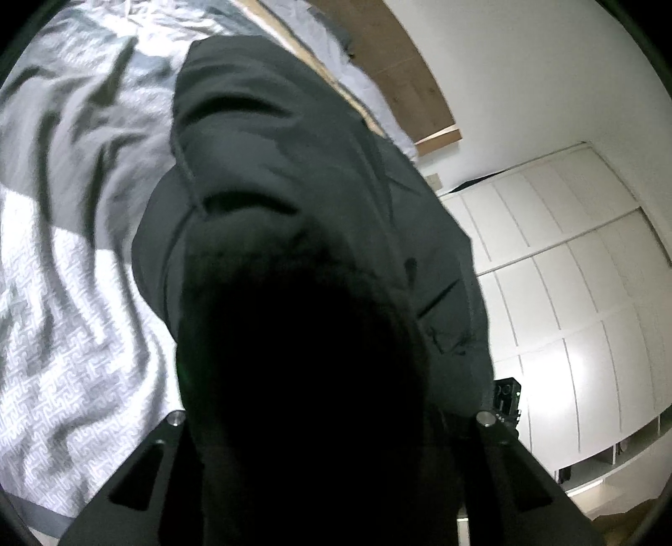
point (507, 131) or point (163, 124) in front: point (163, 124)
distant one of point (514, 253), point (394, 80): point (514, 253)
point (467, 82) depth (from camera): 103 cm
